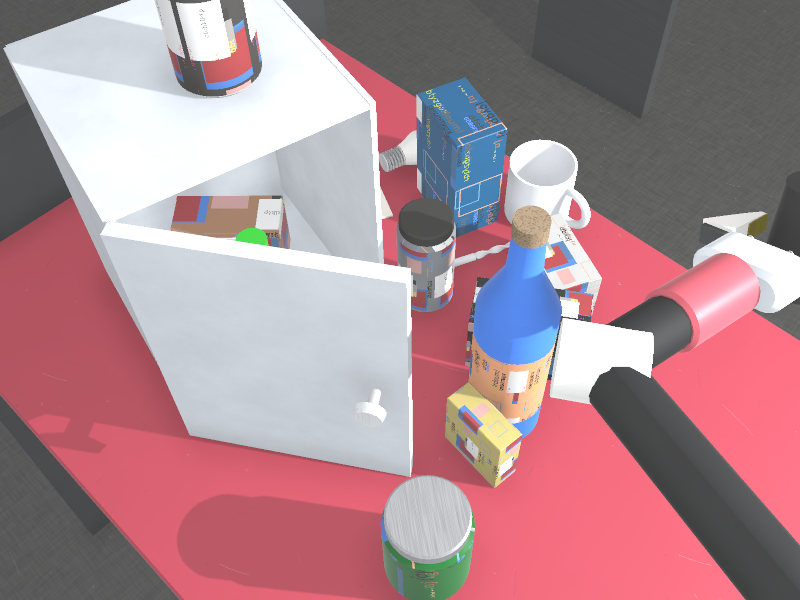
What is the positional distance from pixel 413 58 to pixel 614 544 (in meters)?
1.803

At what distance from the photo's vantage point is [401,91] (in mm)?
1226

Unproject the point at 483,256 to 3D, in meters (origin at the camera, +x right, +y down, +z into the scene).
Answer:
(0.099, -0.052, 1.048)

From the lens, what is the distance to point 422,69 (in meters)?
2.373

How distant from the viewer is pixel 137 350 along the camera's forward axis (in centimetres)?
98.0

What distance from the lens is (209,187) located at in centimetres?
104.1

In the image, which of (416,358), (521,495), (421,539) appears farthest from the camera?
(416,358)

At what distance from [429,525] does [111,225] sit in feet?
1.151

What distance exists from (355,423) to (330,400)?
41 mm

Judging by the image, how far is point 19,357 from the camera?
3.207ft

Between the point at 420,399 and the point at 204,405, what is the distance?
0.227 meters

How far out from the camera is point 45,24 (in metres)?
2.517

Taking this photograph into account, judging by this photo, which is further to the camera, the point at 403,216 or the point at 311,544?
the point at 403,216

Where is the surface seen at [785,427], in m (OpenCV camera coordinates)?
(0.397, 0.131, 0.910)

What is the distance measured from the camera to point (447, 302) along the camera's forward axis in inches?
39.44

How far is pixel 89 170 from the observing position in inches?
27.33

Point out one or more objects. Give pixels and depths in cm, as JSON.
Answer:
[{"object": "jar", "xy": [427, 251], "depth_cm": 91.2}]

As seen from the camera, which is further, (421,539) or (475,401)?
(475,401)
